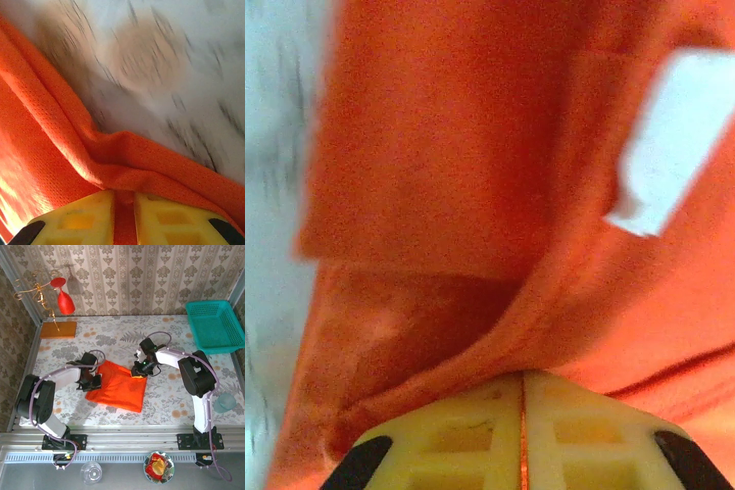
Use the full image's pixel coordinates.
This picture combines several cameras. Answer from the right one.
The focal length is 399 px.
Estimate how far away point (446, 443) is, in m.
0.067
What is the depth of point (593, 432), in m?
0.071
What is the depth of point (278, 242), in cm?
7.2
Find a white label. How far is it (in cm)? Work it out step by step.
Location: (684, 138)
Endpoints: (620, 227), (723, 51)
Apparent span = √((723 - 620)² + (227 - 51)²) = 204 px
Actual span ≈ 3.6 cm
Depth = focal length × actual span / apparent span = 399 × 3.6 / 204 = 7.0 cm
